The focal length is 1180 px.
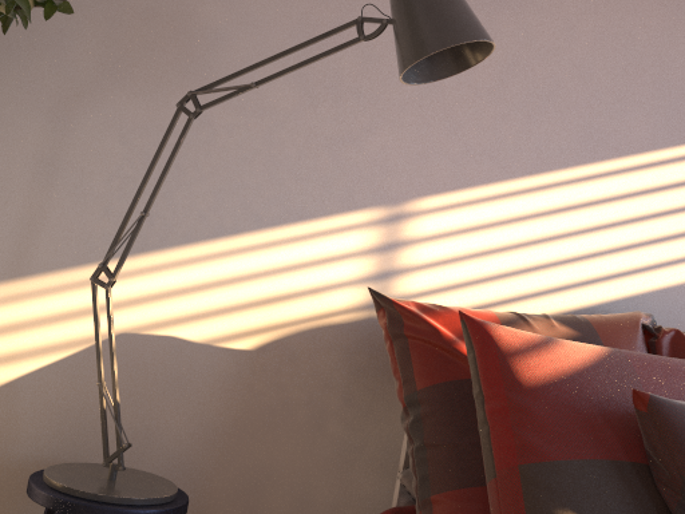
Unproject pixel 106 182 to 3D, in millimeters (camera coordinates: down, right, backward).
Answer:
(-170, -540, -2712)

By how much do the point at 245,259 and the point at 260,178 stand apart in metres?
0.19

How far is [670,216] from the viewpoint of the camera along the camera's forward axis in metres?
3.10

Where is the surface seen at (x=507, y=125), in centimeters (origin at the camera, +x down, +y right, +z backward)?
(-33, 41, -296)

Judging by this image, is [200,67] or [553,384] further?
[200,67]

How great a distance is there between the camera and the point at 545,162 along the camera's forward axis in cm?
300

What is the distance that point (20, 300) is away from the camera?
268 cm

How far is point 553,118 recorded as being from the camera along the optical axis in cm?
299

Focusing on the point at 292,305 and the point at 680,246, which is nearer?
the point at 292,305

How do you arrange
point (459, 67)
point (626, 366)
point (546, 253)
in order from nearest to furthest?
point (459, 67), point (626, 366), point (546, 253)

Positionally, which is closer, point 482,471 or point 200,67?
point 482,471

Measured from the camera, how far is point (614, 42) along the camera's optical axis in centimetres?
302

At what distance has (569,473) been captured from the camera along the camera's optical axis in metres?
2.28

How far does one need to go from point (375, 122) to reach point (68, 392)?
963 millimetres

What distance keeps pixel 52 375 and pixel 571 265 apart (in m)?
1.31

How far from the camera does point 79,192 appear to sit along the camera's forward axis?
270cm

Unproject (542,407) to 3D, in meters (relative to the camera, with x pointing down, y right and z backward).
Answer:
(0.30, 0.40, -2.34)

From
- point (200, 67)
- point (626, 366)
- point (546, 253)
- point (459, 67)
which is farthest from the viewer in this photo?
point (546, 253)

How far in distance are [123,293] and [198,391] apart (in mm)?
291

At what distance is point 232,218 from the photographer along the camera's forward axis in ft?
9.16

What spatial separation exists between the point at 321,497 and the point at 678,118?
1342mm

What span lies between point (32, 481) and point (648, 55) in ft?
6.02

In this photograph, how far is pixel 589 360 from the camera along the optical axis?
2.46 m
